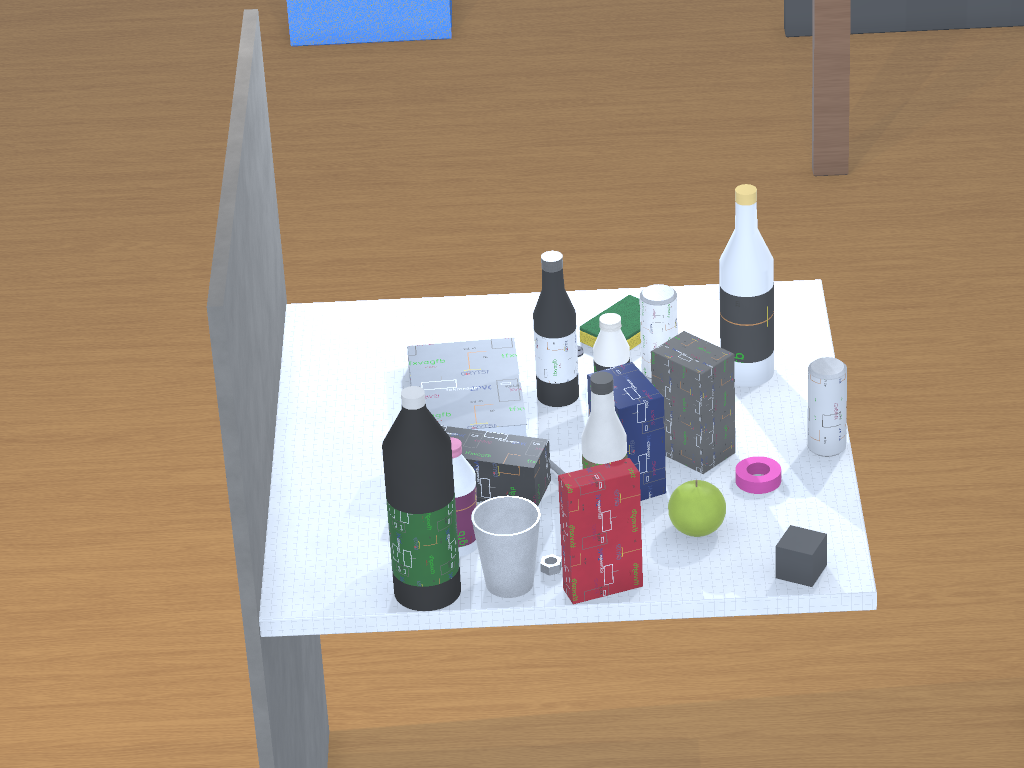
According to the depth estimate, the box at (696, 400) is 14.4 feet from the camera.
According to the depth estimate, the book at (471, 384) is 15.1 feet from the camera.
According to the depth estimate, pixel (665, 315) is 15.0 feet from the camera.
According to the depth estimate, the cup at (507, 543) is 13.7 feet from the camera.
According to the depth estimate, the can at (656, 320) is 15.0 feet from the camera.
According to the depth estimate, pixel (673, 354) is 14.4 feet from the camera.
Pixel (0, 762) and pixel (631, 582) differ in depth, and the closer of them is pixel (631, 582).
